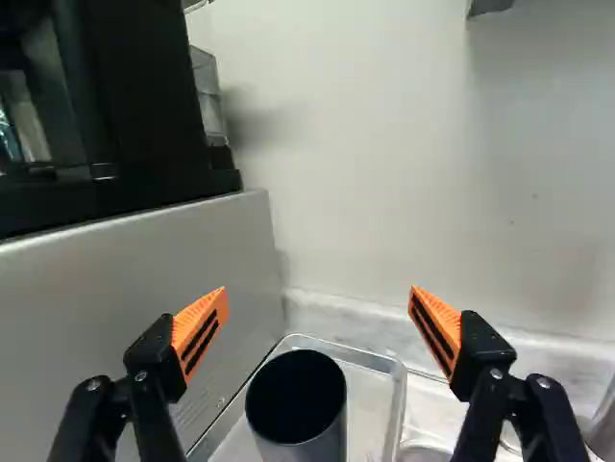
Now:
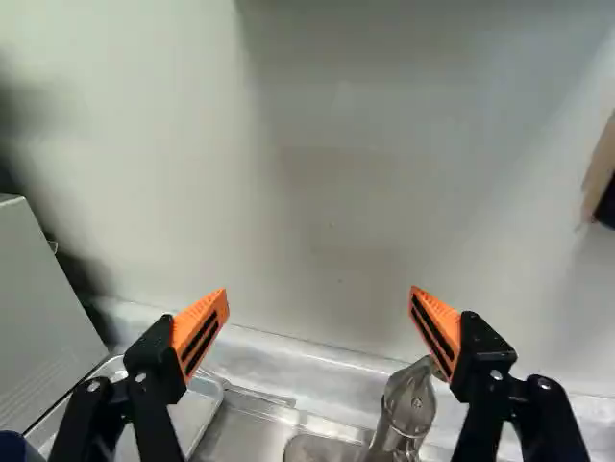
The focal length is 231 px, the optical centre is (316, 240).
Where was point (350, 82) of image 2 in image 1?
[565, 73]
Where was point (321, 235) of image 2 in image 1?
[522, 206]
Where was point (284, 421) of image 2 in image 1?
hidden
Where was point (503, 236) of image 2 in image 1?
out of view
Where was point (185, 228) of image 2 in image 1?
[376, 213]
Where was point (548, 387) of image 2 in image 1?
on the gripper
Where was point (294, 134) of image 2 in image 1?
[507, 118]
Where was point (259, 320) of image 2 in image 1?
hidden
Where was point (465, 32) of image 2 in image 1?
out of view
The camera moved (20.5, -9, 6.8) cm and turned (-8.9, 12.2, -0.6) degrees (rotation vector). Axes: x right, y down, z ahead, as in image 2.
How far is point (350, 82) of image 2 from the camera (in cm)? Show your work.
In image 1: (565, 73)
Lens distortion: too large to triangulate
Depth by eye ≈ 20.8 cm
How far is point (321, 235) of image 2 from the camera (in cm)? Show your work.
In image 1: (522, 206)
Lens distortion: small
Without the rotation = (522, 206) rotated by (8.9, -12.2, 0.6) degrees = (452, 178)
Parallax in x = 452 - 321 = 131 px
Pixels from centre = 452 - 316 = 136 px
Depth = (focal length * move right - pixels from centre * move ahead) / parallax = (231 * 20.5 - 136 * 6.8) / 131 = (4735.5 - 924.8) / 131 = 3810.7 / 131 = 29.1 cm
